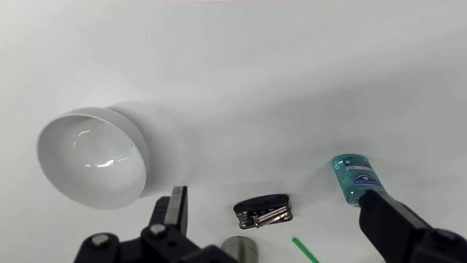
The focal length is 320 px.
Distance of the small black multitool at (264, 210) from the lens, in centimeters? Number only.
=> 49.6
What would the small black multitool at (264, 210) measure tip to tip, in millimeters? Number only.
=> 86
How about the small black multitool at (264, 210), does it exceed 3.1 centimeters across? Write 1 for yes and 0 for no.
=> 1
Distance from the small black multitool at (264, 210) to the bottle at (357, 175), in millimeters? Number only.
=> 148
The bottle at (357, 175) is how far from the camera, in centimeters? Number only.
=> 40.6
